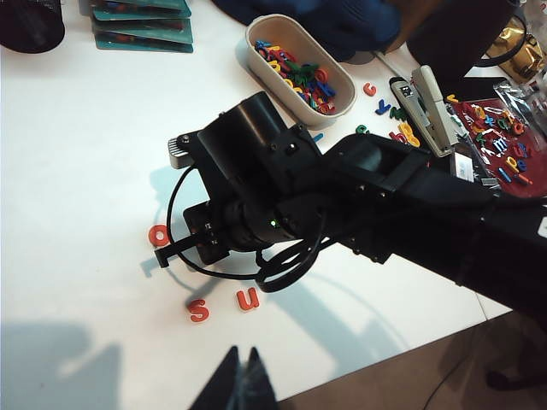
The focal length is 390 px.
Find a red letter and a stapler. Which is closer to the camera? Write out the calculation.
Red letter: pixel (197, 307), depth ≈ 42.6 cm
Stapler: pixel (432, 120), depth ≈ 67.0 cm
Comparison: 42.6 < 67.0
Closer to the camera: red letter
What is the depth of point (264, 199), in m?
0.28
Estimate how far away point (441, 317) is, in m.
0.55
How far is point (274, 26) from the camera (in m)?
0.61
